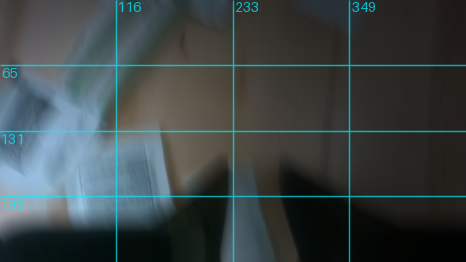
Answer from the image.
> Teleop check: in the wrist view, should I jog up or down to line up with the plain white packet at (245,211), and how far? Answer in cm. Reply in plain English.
It's 2cm down.
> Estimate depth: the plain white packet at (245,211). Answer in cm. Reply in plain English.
The plain white packet at (245,211) sits about 11cm away.
